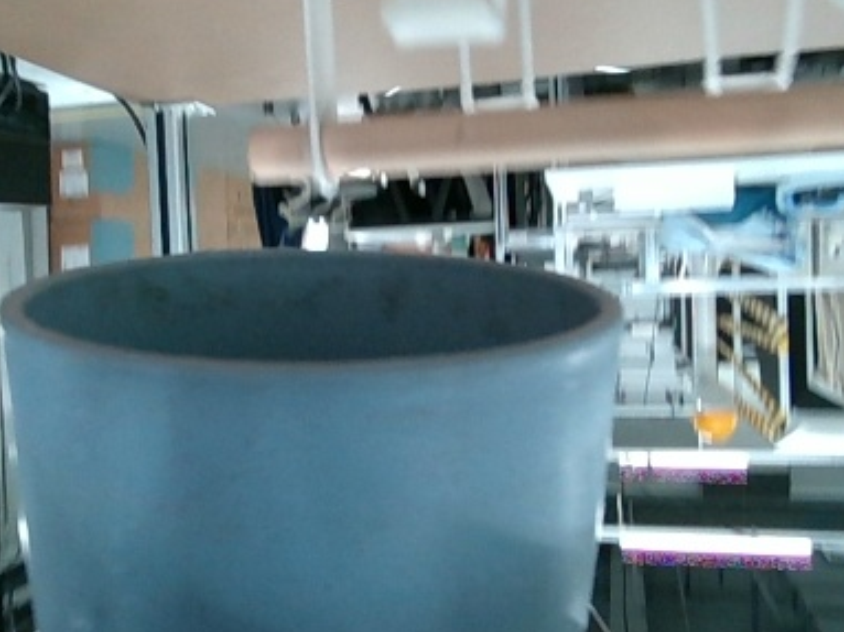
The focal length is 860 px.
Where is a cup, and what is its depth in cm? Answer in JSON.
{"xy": [305, 516], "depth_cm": 7.9}
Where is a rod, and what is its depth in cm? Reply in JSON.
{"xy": [668, 128], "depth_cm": 18.2}
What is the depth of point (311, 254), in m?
0.142
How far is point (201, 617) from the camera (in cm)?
8.2
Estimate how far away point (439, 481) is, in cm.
8.1
